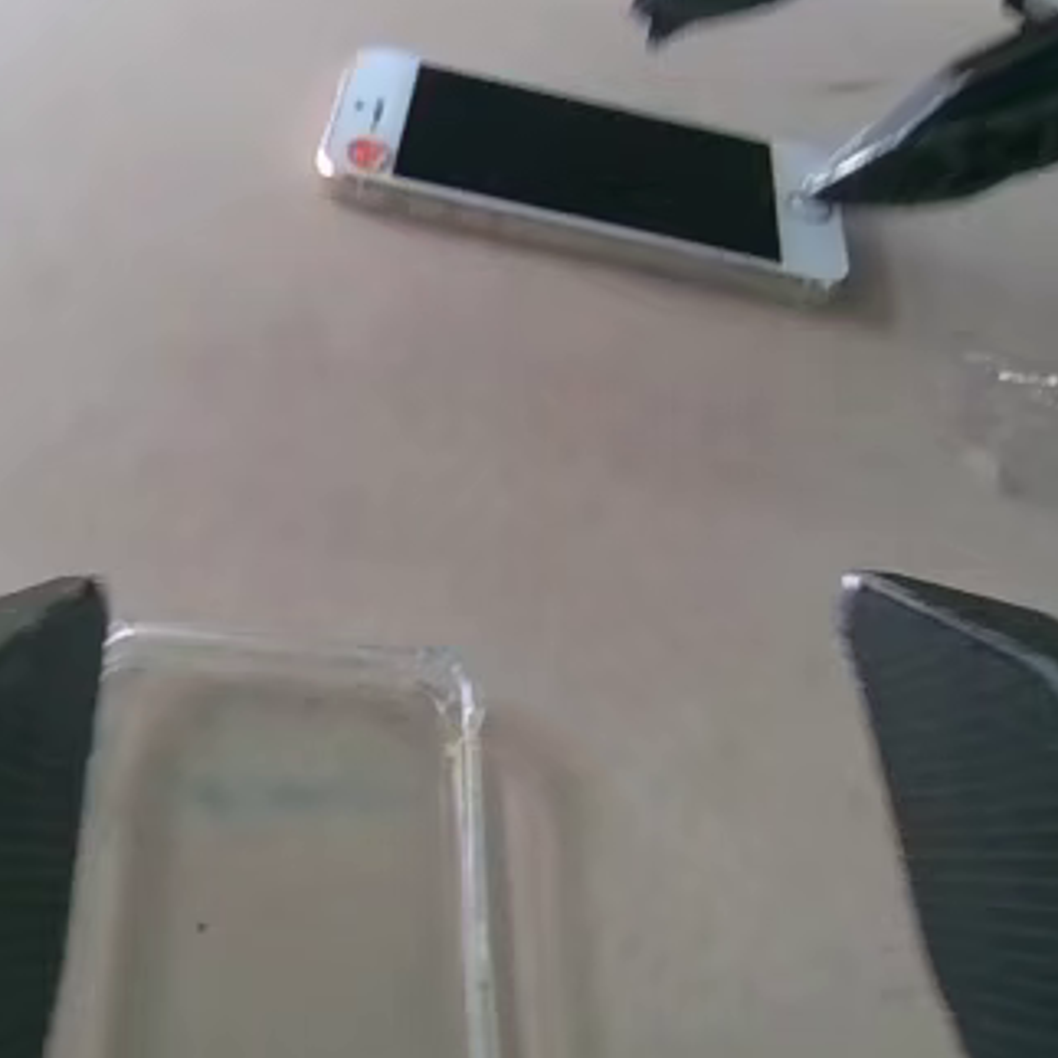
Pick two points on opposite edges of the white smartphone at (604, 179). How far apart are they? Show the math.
Physical size ≈ 12.1 cm
Edges: (331, 114), (843, 237)
Apparent size = √((843 − 331)² + (237 − 114)²) = 527 px
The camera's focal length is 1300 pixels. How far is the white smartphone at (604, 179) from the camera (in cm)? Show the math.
Depth = focal length × physical size ÷ apparent size = 1300 × 12.1 ÷ 527 = 29.8 cm
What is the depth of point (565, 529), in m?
0.232
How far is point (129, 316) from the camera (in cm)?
25.3
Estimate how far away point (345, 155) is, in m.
0.286
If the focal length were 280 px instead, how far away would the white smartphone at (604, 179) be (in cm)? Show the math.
Depth = focal length × physical size ÷ apparent size = 280 × 12.1 ÷ 527 = 6.4 cm
